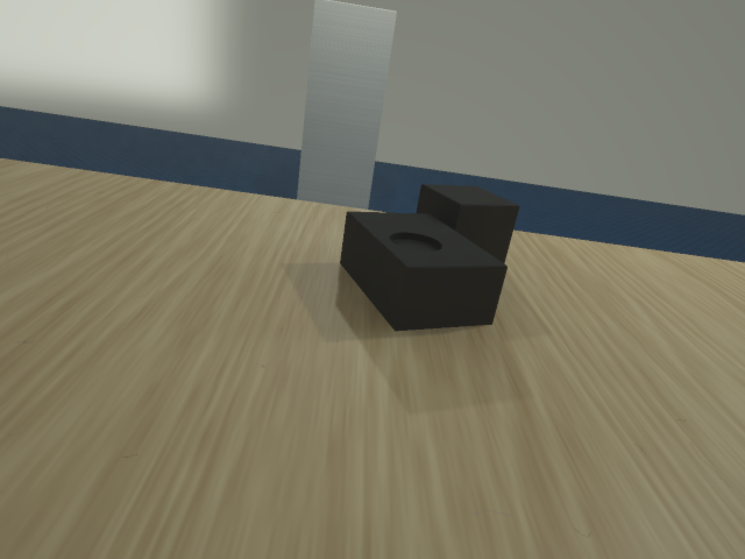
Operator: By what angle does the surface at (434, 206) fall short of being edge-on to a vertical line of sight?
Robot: 0 degrees.
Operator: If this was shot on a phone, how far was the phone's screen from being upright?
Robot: 23 degrees.
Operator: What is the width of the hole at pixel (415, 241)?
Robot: 0.03 m.
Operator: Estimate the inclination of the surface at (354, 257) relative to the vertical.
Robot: 0 degrees.
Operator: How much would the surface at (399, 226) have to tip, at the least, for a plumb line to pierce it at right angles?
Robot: 1 degree.
